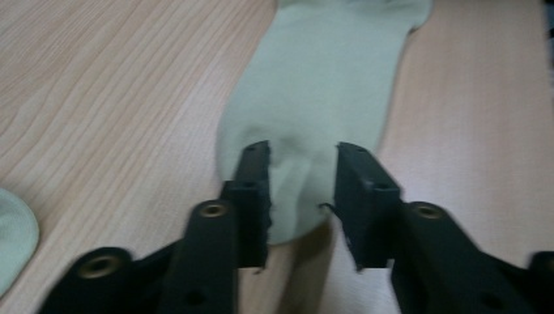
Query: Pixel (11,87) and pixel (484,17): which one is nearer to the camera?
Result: Pixel (11,87).
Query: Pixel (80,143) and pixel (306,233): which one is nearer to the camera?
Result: Pixel (306,233).
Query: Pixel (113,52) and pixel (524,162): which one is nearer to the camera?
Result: Pixel (524,162).
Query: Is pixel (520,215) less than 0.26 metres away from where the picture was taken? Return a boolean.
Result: True
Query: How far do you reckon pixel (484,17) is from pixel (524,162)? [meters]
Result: 0.107 metres.
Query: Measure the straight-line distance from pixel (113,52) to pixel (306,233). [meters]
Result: 0.148 metres.
